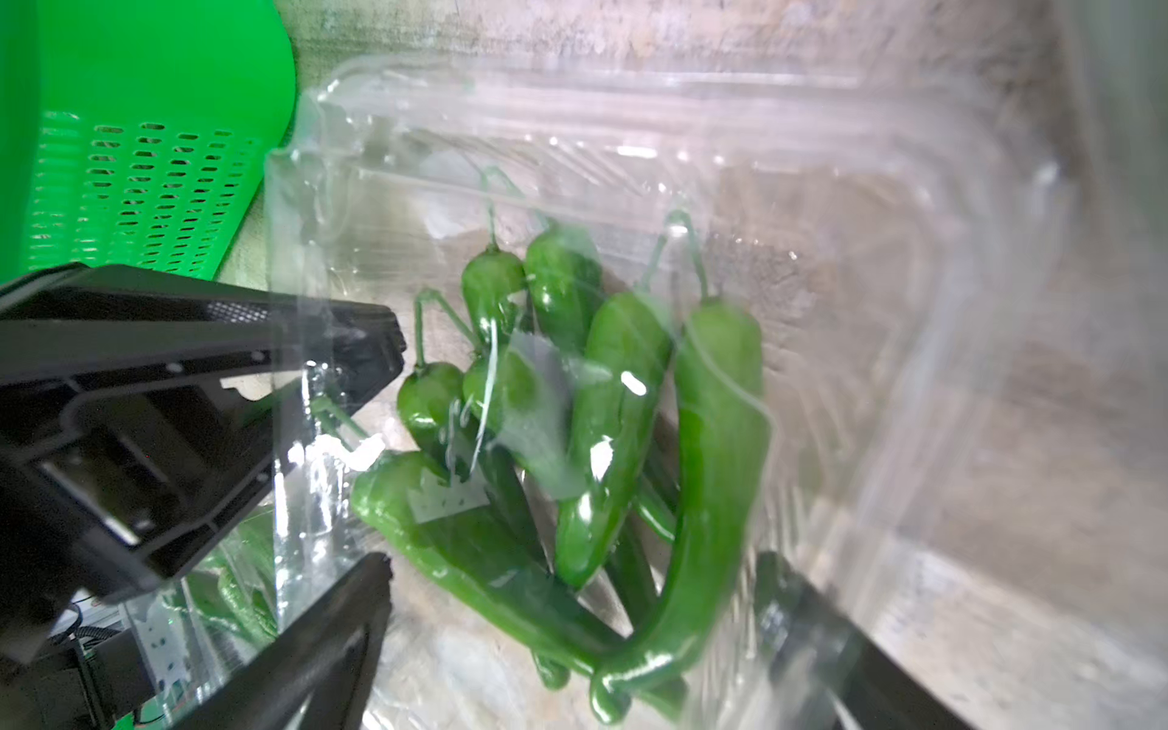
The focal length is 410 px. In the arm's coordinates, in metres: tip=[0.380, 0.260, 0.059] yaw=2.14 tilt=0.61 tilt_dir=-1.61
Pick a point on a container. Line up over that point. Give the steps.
Container: pixel (878, 211)
Spot straight below the gripper: (593, 558)
Offset right in the image ≈ 0.057 m
Offset up in the image ≈ 0.081 m
Image right, in the arm's axes = (cos(yaw), sin(yaw)) = (cos(2.14), sin(2.14)) = (-0.539, 0.842)
Image up, in the arm's axes = (-sin(yaw), cos(yaw)) = (-0.842, -0.539)
Move = offset right × image right + offset up × image up = 0.057 × (-0.539, 0.842) + 0.081 × (-0.842, -0.539) = (-0.099, 0.004) m
New position = tip + move = (0.380, 0.260) + (-0.099, 0.004) = (0.281, 0.264) m
Distance to move = √((-0.099)² + 0.004²) = 0.099 m
Lined up already (within 0.02 m)? 0.099 ≥ 0.02, so no
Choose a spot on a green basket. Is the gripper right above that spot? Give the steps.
Green basket: pixel (148, 125)
Spot straight below the gripper: (593, 558)
Offset right in the image ≈ -0.179 m
Offset up in the image ≈ 0.121 m
Image right, in the arm's axes = (cos(yaw), sin(yaw)) = (cos(2.14), sin(2.14)) = (-0.539, 0.842)
Image up, in the arm's axes = (-sin(yaw), cos(yaw)) = (-0.842, -0.539)
Move = offset right × image right + offset up × image up = -0.179 × (-0.539, 0.842) + 0.121 × (-0.842, -0.539) = (-0.005, -0.216) m
New position = tip + move = (0.380, 0.260) + (-0.005, -0.216) = (0.375, 0.044) m
Distance to move = √((-0.005)² + (-0.216)²) = 0.216 m
Lined up (within 0.02 m)? 0.216 ≥ 0.02, so no
